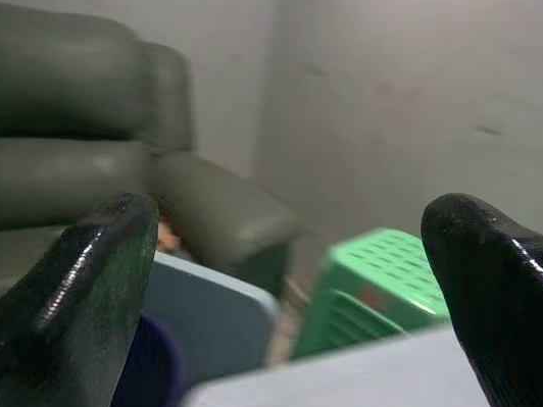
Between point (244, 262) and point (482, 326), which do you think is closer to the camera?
point (482, 326)

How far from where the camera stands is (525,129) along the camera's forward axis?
2.650ft

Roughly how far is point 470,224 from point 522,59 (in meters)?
0.89

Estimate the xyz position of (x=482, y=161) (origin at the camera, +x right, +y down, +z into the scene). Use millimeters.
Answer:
(431, -86, 859)

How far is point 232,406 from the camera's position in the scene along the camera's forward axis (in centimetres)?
23.9

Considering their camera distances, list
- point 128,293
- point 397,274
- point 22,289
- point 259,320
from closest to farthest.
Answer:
point 22,289, point 128,293, point 259,320, point 397,274

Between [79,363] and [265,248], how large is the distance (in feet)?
2.69

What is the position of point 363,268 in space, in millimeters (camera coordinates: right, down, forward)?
(165, 117, 752)

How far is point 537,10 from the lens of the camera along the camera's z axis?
0.78 metres

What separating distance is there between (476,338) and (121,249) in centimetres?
6.9

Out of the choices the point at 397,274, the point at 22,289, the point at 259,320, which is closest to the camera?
the point at 22,289

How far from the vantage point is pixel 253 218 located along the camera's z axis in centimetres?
88.8

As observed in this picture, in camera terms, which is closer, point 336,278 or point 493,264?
point 493,264

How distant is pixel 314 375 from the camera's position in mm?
274

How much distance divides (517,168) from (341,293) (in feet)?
1.40

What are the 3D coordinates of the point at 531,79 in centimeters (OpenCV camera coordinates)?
(49.4, -23.7, 79.5)

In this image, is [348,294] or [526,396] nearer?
[526,396]

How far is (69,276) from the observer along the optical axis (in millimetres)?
62

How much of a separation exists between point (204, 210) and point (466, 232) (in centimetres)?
88.3

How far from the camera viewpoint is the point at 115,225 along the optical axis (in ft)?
0.25

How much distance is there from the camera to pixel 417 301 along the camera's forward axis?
67.7 cm

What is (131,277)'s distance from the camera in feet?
0.27

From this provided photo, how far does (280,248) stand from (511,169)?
489 mm
